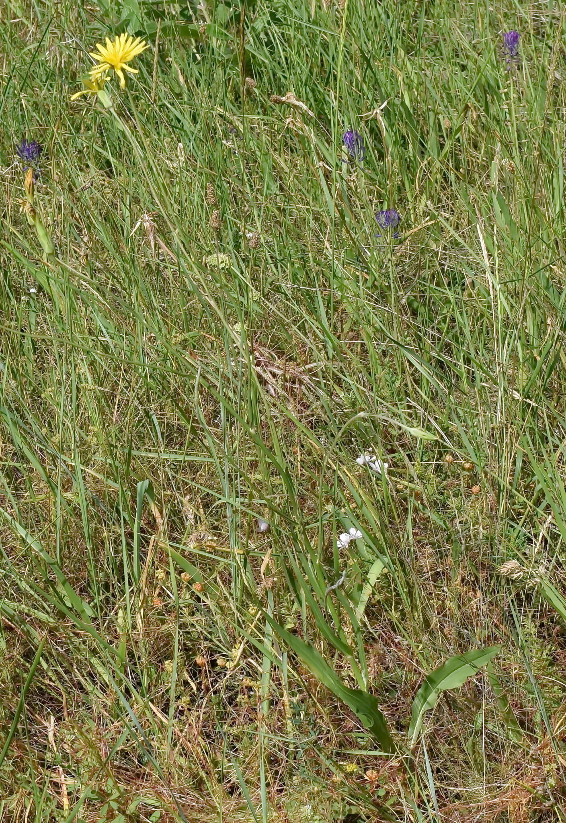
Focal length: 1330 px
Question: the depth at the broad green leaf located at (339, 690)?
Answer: ~91.9 centimetres

